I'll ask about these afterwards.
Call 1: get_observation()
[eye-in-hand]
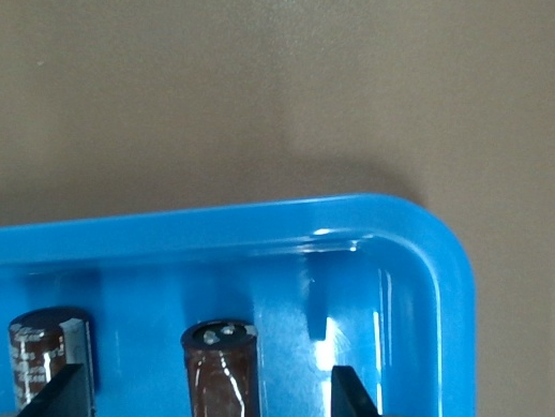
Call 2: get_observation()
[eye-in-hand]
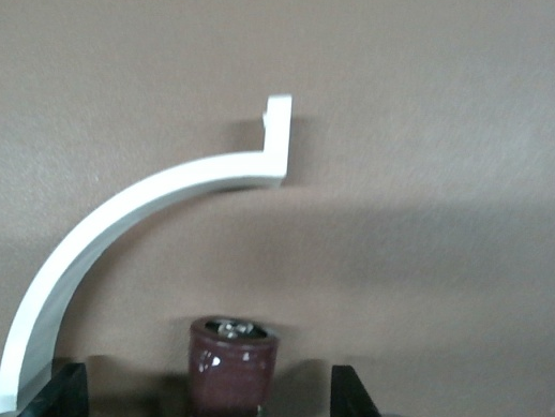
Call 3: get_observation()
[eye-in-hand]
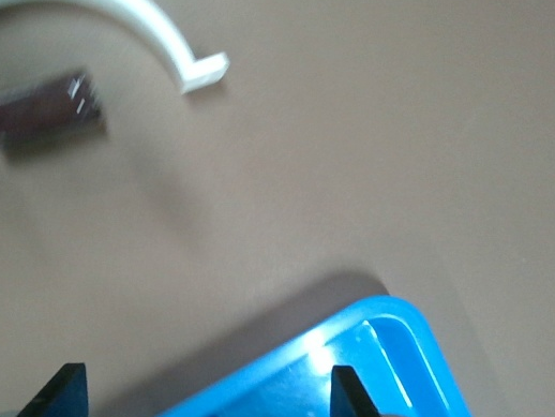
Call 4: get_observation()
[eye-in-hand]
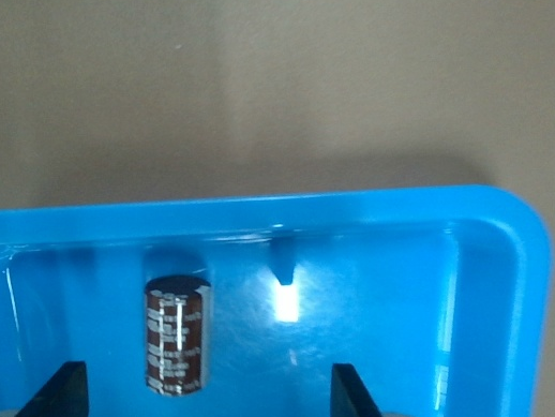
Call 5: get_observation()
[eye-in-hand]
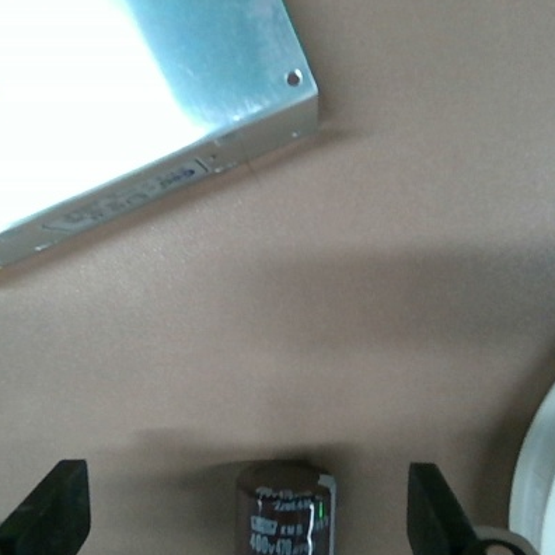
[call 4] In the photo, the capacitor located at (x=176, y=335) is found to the left of the gripper.
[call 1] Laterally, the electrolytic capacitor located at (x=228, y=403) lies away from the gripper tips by 0.3 inches to the right.
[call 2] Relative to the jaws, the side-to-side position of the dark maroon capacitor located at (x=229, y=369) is 0.3 inches to the right.
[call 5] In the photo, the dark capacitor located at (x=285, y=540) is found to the right of the gripper.
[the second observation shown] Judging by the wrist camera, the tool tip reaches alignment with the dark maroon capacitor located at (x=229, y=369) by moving up.
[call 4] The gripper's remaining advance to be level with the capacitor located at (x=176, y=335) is 0.4 inches.
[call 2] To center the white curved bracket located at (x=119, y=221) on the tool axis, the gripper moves 1.0 inches to the left and 2.7 inches up.
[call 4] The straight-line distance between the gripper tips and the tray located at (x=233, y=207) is 2.8 inches.
